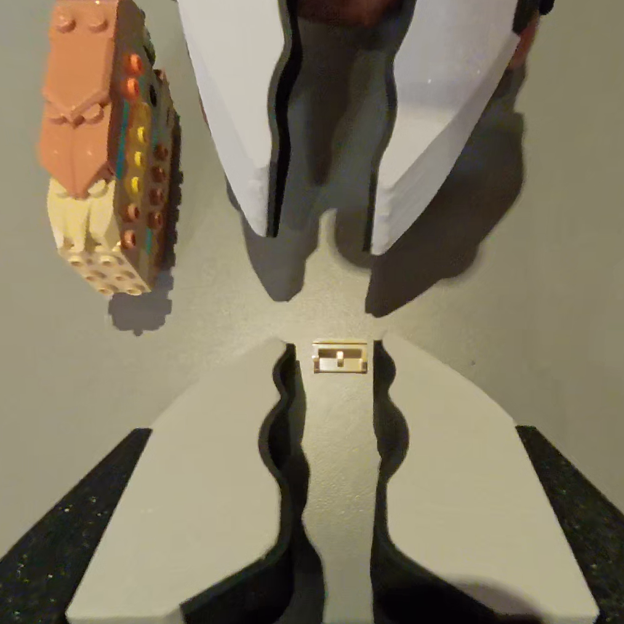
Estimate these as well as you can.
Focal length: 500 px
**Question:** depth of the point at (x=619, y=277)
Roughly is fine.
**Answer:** Looks like 16cm.

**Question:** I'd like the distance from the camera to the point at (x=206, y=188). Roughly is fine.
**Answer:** 18cm.

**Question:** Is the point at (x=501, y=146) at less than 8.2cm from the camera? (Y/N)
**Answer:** N

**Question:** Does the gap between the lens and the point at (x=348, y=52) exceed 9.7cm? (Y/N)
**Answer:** Y

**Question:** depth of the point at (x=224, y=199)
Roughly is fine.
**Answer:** The camera is 18cm from the point at (x=224, y=199).

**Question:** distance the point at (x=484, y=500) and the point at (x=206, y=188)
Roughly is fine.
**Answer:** About 14cm apart.

